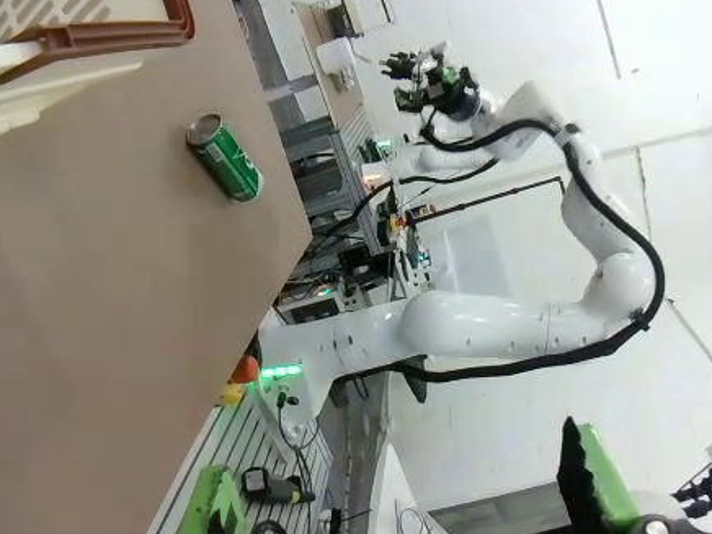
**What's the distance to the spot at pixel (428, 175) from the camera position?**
264.2 cm

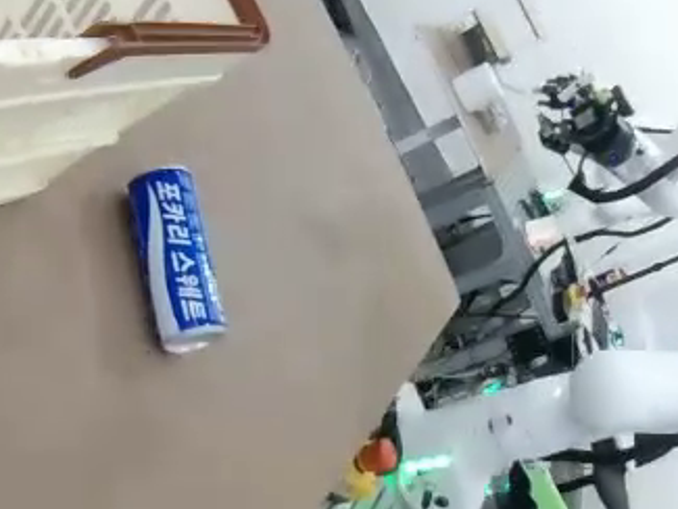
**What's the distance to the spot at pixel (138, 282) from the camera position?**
55.1 cm

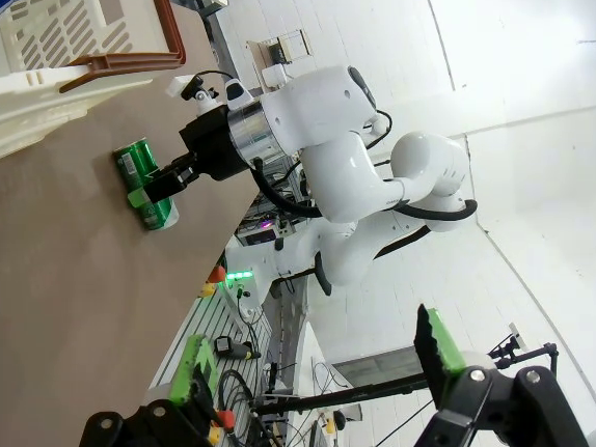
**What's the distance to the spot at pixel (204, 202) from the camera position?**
75.9 cm

